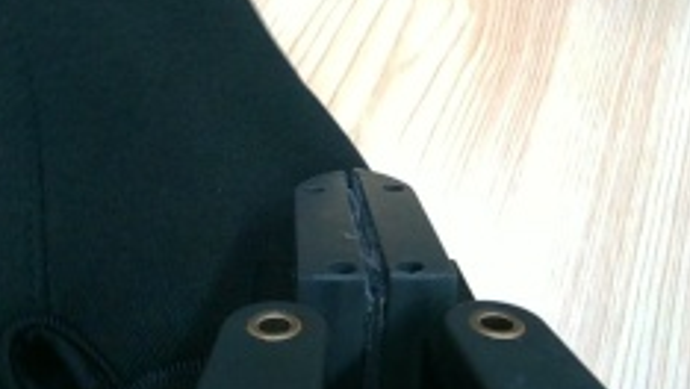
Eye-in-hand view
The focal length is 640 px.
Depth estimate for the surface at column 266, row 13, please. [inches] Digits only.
5.7

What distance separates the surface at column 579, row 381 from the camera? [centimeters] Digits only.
6.7

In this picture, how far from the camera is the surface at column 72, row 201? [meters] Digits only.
0.100

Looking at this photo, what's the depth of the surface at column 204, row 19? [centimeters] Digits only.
13.0

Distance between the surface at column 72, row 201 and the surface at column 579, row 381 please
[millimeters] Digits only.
78

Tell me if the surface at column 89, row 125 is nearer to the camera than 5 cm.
no

